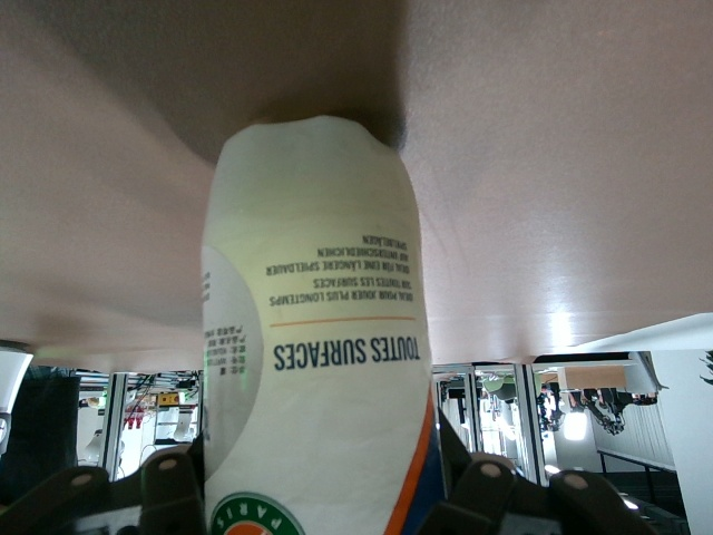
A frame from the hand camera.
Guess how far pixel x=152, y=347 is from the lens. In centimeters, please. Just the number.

70

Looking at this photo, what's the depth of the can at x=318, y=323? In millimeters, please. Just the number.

108

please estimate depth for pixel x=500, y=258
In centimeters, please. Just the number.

29

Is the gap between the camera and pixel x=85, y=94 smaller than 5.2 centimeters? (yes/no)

no

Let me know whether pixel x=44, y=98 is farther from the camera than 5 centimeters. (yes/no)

yes

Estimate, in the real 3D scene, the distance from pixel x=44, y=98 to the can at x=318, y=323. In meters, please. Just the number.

0.11

